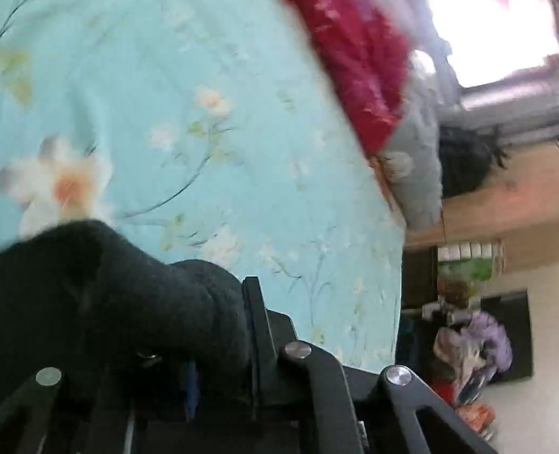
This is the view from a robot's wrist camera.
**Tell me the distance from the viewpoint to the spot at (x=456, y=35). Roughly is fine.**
That's 214 cm.

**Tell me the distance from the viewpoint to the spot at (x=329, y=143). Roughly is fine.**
That's 77 cm.

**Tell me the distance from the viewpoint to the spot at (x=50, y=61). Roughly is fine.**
That's 20 cm.

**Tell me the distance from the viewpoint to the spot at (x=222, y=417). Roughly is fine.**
That's 8 cm.

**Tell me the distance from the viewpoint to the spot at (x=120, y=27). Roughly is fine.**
That's 27 cm.

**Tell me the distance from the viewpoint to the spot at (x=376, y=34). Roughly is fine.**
That's 109 cm.

